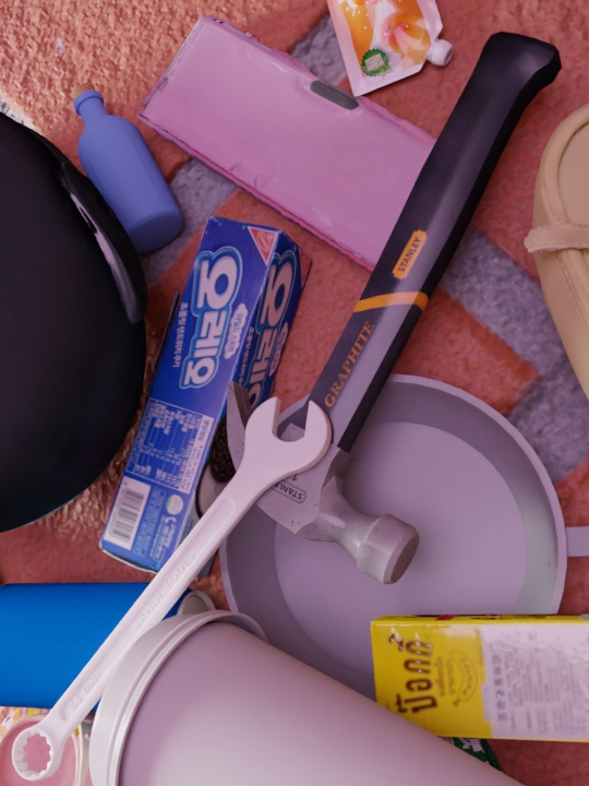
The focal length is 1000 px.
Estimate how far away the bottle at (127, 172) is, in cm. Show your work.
Opposite edges: (80, 92), (165, 246)
Actual size ≈ 12.4 cm
Size in the image = √((165 − 80)² + (246 − 92)²) = 176 px
Depth = focal length × actual size ÷ size in the image = 1000 × 12.4 ÷ 176 = 70.5 cm
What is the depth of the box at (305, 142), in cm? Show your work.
Opposite edges: (174, 57), (404, 205)
Actual size ≈ 17.9 cm
Size in the image = √((404 − 174)² + (205 − 57)²) = 274 px
Depth = focal length × actual size ÷ size in the image = 1000 × 17.9 ÷ 274 = 65.3 cm
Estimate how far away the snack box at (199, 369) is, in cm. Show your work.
Opposite edges: (260, 225), (153, 571)
Actual size ≈ 23.1 cm
Size in the image = √((260 − 153)² + (571 − 225)²) = 362 px
Depth = focal length × actual size ÷ size in the image = 1000 × 23.1 ÷ 362 = 63.8 cm
